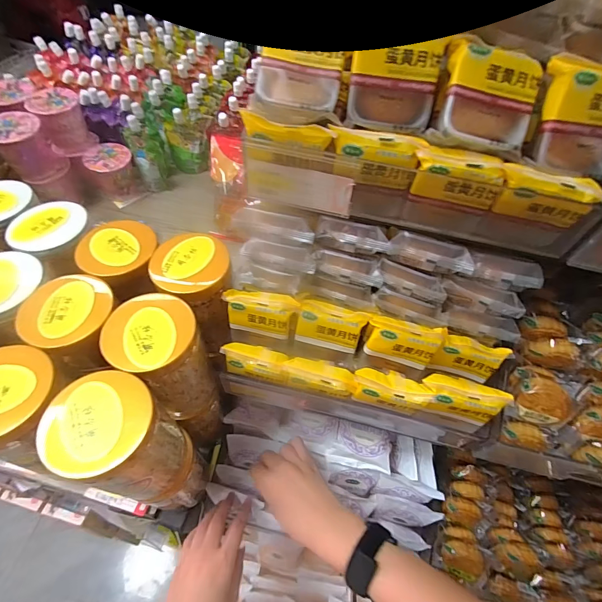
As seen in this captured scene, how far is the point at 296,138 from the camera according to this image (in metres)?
0.28

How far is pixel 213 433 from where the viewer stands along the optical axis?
1.661ft

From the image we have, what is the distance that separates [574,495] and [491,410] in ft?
1.16

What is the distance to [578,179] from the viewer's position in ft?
0.87

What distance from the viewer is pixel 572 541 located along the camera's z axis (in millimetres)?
503

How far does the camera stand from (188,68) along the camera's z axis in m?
0.90

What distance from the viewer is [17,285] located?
34.4 centimetres

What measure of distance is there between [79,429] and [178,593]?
231 mm

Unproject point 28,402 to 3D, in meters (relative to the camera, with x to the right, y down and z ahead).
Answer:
(-0.217, 0.081, 0.278)

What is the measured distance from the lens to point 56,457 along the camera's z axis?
257 mm

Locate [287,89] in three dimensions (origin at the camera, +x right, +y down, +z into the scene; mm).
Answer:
(-10, -163, 270)

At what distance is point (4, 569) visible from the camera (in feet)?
3.71

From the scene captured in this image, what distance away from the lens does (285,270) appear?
14.37 inches

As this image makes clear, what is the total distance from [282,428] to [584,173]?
1.433 ft

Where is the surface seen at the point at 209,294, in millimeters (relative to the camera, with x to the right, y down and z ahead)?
(-97, -7, 368)

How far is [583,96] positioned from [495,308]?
0.592 ft

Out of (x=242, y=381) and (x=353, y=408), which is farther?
(x=353, y=408)

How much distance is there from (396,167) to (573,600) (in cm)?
61.2

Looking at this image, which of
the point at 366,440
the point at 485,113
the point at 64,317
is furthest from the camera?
the point at 366,440

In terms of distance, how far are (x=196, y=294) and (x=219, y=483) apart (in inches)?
11.64

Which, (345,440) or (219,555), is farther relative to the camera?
(345,440)

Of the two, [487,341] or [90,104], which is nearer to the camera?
[487,341]

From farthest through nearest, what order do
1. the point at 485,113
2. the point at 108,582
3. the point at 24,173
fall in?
the point at 108,582 → the point at 24,173 → the point at 485,113
